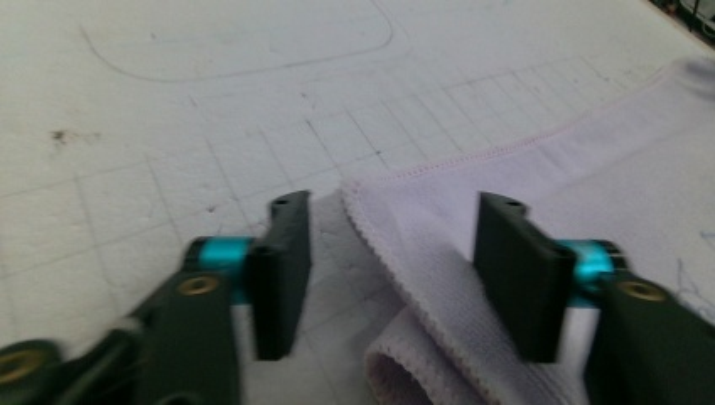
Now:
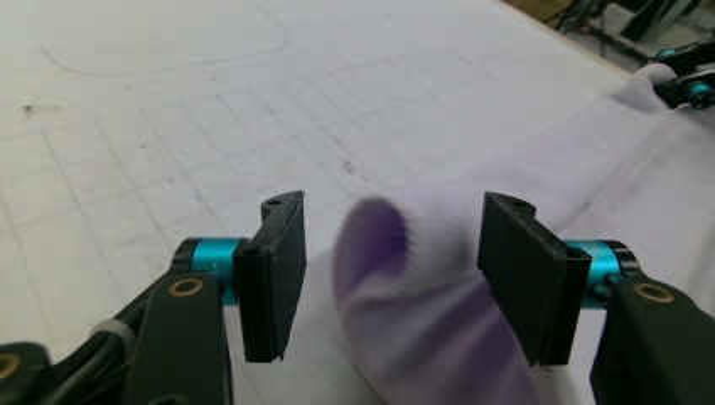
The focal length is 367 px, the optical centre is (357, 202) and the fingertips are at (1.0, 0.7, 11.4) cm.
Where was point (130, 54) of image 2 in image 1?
[196, 47]
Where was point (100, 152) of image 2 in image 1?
[152, 219]
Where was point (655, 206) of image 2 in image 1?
out of view
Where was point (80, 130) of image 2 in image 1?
[127, 177]
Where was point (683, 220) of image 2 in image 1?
out of view
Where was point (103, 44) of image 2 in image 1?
[162, 28]
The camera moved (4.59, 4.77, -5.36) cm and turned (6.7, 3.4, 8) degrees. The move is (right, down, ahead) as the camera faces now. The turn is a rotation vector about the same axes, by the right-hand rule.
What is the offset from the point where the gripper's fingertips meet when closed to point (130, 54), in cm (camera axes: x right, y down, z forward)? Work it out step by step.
Same point in image 1: (196, 47)
Lens distortion: small
Corrected for the turn = (196, 47) rotated by (-6.7, -3.4, -8) degrees = (159, 116)
Shift in y = 116 − 54 = 62 px
Pixels from centre = 116 − 202 = -86 px
Depth = (focal length × move down − pixels from centre × move ahead) / shift = (367 × 4.77 − (-86) × (-5.36)) / 62 = (1750.59 − 460.96) / 62 = 1289.63 / 62 = 20.8 cm
Right of the camera ≈ -13.0 cm
Down from the camera ≈ -8.5 cm
Offset = (right, down, depth) − fingertips = (-13.0, -8.5, 20.8) − (1.0, 0.7, 11.4) = (-14.0, -9.2, 9.4) cm
If I closed now, would that point be between the fingertips? no
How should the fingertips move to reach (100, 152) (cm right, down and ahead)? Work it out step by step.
Same point in image 1: (152, 219)
Lens distortion: small
Corrected for the turn = (152, 219) rotated by (-6.7, -3.4, -8) degrees = (126, 295)
Shift in y = 295 − 152 = 143 px
Pixels from centre = 295 − 202 = 93 px
Depth = (focal length × move down − pixels from centre × move ahead) / shift = (367 × 4.77 − 93 × (-5.36)) / 143 = (1750.59 − (-498.48)) / 143 = 2249.07 / 143 = 15.7 cm
Right of the camera = (x − centre x) × depth / focal length = (100 − 357) × 15.7 / 367 = -11.0 cm
Down from the camera = (y − centre y) × depth / focal length = (152 − 202) × 15.7 / 367 = -2.1 cm
Offset = (right, down, depth) − fingertips = (-11.0, -2.1, 15.7) − (1.0, 0.7, 11.4) = (-12.0, -2.8, 4.3) cm
If I closed now, would that point be between the fingertips? no
